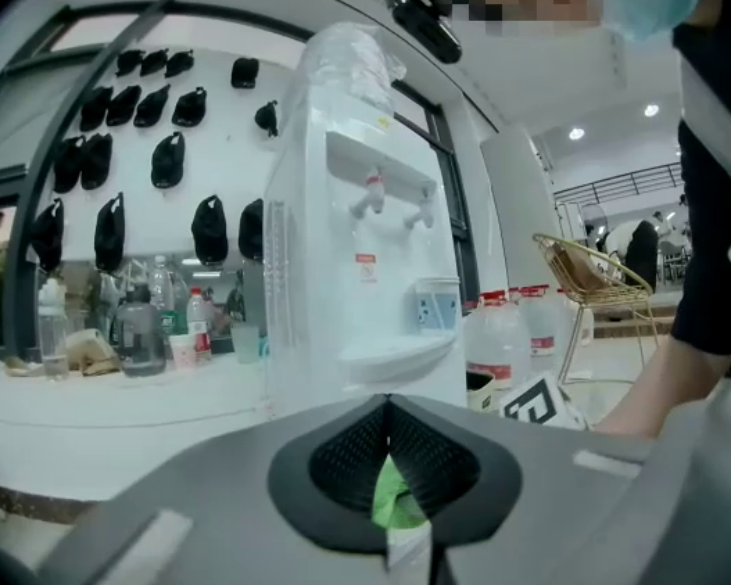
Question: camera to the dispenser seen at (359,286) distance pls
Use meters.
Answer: approx. 0.285 meters

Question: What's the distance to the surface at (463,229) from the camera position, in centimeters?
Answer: approx. 164.4 centimeters

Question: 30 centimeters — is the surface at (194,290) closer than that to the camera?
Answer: no

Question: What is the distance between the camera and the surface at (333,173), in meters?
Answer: approx. 0.271 meters

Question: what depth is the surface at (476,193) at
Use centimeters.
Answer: approx. 154.0 centimeters

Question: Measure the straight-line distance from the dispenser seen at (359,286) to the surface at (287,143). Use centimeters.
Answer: approx. 26.6 centimeters

